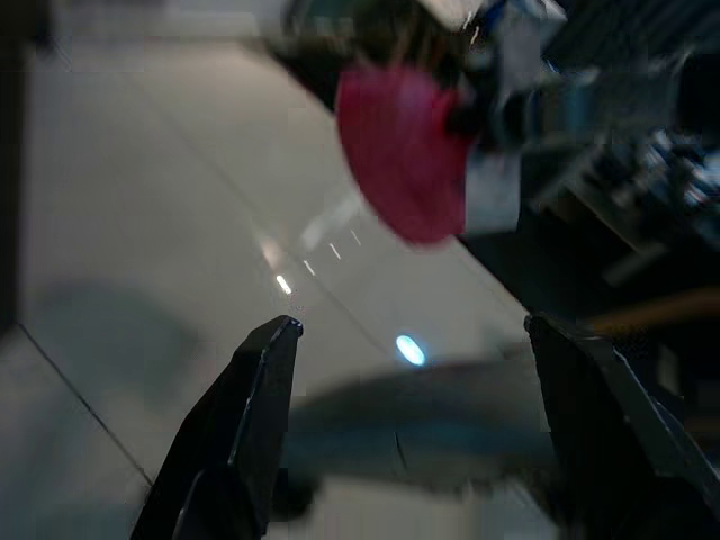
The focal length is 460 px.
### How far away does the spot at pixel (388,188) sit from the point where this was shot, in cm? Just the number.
42.9

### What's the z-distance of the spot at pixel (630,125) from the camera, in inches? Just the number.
13.1

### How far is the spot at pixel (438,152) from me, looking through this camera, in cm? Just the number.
40.5

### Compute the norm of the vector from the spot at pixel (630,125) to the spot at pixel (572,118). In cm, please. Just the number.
4.0

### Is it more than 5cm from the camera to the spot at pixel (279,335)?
Yes.

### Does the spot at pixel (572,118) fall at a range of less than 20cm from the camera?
No.

